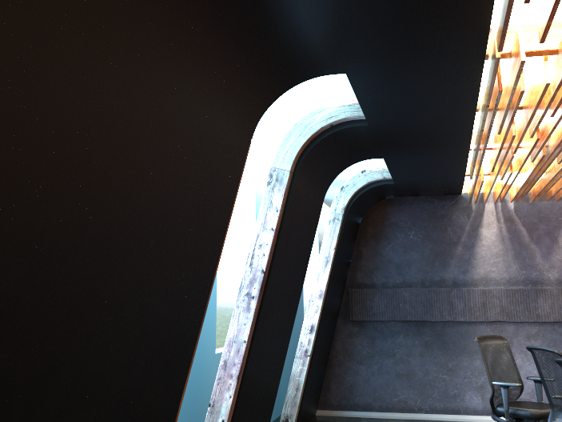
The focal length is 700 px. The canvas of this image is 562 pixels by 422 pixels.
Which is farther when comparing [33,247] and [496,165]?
[496,165]

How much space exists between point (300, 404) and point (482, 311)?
9.76 ft

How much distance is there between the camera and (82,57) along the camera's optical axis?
249 centimetres

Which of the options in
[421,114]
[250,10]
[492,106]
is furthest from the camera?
[421,114]

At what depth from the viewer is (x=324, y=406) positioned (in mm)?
10605

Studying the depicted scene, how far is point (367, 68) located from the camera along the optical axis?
444 centimetres

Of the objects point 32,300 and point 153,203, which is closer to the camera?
point 32,300

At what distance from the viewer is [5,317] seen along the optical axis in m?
2.49

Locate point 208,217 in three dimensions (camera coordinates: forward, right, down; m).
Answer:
(4.20, -0.43, 0.03)

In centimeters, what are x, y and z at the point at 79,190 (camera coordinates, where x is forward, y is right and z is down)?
(273, -78, -8)

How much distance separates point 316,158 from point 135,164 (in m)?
3.43

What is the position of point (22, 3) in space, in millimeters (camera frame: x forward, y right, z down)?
(2096, -804, -638)

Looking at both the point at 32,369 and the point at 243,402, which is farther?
the point at 243,402

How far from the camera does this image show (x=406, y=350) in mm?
10441

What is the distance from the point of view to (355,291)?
10656mm

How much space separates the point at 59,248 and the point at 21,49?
0.85 metres

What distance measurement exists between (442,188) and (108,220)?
24.1ft

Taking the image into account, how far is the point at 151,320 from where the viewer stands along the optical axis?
12.3 feet

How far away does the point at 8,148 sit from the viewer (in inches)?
88.0

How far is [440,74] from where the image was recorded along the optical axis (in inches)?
180

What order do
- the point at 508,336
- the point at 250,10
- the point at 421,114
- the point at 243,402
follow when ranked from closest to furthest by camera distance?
1. the point at 250,10
2. the point at 421,114
3. the point at 243,402
4. the point at 508,336

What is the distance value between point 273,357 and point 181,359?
2623mm

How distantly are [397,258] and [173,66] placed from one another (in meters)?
7.82
